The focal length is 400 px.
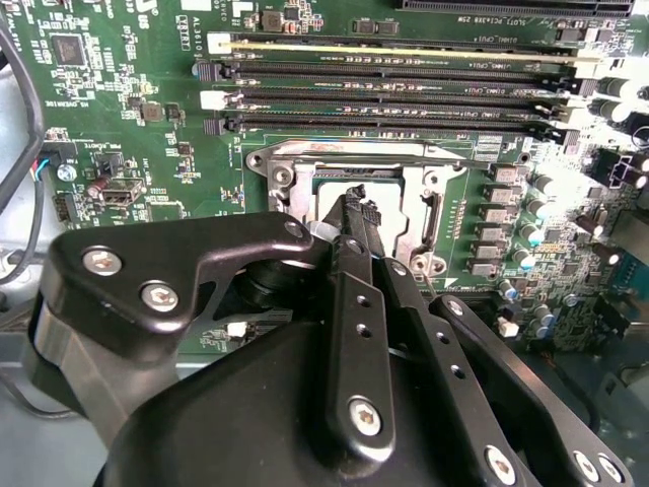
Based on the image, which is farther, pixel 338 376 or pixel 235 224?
pixel 235 224

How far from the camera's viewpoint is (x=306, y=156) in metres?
0.181

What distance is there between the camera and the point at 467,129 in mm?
179

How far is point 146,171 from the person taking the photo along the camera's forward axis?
184 millimetres

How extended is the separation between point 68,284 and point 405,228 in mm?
154

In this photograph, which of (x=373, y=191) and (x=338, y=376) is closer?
(x=338, y=376)

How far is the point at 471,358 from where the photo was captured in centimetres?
10.6

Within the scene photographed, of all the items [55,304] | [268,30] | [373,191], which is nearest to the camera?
[55,304]

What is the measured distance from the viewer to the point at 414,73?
0.167 m

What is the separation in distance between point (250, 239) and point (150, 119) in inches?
4.05

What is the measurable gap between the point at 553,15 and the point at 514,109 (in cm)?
3.7

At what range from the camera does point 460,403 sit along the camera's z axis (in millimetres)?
75

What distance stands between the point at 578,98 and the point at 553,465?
150 millimetres

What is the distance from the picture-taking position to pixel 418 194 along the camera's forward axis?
186 millimetres

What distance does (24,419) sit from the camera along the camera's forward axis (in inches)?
7.75

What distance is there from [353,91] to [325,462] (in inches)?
5.72

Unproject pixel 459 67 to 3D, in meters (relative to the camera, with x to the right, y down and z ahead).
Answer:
(0.057, -0.073, 0.167)

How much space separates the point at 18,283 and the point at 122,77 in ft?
0.482

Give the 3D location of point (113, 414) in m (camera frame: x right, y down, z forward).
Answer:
(-0.033, 0.027, 0.063)

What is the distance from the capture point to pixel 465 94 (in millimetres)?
172

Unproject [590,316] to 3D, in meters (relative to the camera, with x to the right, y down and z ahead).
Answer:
(0.159, 0.044, 0.236)

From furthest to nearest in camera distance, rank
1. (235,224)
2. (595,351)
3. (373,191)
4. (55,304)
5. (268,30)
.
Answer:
(595,351), (373,191), (268,30), (235,224), (55,304)

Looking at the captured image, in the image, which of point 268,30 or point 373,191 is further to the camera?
point 373,191
